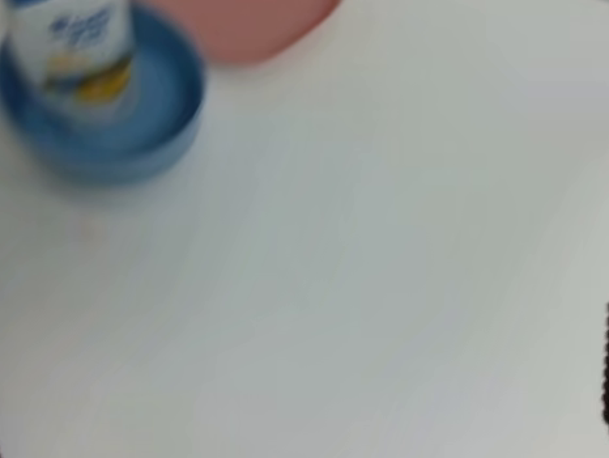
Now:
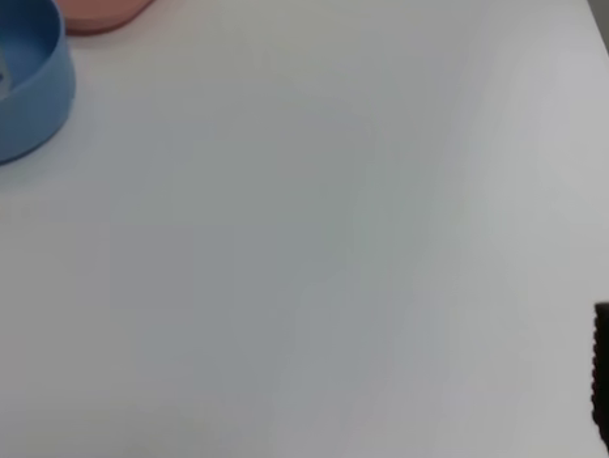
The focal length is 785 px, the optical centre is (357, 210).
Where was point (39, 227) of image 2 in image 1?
[133, 268]
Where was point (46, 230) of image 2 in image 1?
[138, 274]
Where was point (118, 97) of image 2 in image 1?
[232, 143]
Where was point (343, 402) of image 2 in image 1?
out of view
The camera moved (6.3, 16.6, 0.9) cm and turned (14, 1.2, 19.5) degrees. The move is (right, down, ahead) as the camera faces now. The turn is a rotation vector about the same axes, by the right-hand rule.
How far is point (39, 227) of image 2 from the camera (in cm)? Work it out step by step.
Match in image 1: (133, 268)
Lens distortion: small
Without the rotation = (133, 268) rotated by (-14, -1.2, -19.5) degrees = (169, 547)
Disparity in y = 547 - 227 = 320 px
Pixels from centre = 547 - 210 = 337 px
Depth = (focal length * move down - pixels from centre * move ahead) / disparity = (785 * 16.6 - 337 * 0.9) / 320 = (13031 - 303.3) / 320 = 12727.7 / 320 = 39.8 cm
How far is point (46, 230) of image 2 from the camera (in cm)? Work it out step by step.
Match in image 1: (138, 274)
Lens distortion: small
Without the rotation = (138, 274) rotated by (-14, -1.2, -19.5) degrees = (176, 552)
Disparity in y = 552 - 230 = 322 px
Pixels from centre = 552 - 210 = 342 px
Depth = (focal length * move down - pixels from centre * move ahead) / disparity = (785 * 16.6 - 342 * 0.9) / 322 = (13031 - 307.8) / 322 = 12723.2 / 322 = 39.5 cm
